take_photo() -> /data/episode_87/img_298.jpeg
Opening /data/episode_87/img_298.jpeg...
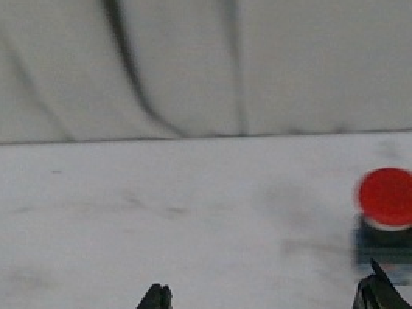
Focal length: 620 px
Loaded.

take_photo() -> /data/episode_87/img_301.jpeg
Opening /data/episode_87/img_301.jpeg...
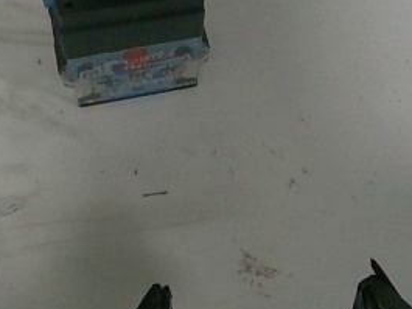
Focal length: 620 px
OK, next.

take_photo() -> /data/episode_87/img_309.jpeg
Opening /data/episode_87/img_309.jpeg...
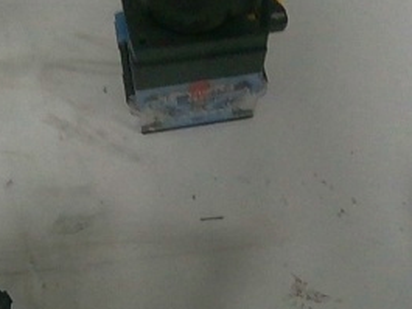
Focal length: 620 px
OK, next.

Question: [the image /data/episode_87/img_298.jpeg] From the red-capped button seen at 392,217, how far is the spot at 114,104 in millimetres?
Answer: It's about 198 mm.

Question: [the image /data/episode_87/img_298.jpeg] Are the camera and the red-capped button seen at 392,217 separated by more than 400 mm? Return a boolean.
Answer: False

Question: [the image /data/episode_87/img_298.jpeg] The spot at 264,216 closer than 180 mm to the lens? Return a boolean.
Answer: False

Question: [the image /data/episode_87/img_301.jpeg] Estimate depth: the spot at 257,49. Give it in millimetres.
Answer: Roughly 171 mm.

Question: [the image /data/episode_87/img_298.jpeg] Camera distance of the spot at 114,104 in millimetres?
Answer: I'd estimate 421 mm.

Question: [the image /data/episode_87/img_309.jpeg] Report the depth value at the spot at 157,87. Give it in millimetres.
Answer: Roughly 150 mm.

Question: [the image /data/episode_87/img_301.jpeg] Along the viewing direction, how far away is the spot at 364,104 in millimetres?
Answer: The depth is 167 mm.

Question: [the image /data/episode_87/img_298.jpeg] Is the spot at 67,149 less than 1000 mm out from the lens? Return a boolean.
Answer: True

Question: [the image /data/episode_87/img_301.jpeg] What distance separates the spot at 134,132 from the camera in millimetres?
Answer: Its depth is about 159 mm.

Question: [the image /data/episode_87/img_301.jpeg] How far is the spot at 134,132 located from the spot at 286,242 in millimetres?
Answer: That's roughly 47 mm.

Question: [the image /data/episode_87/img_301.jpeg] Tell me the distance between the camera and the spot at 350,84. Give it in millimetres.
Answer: 169 mm from the camera.

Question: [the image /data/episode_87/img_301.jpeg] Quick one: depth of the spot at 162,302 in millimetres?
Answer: It's roughly 92 mm from the lens.

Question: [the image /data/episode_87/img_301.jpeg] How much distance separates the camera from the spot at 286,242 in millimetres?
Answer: 151 mm, roughly.

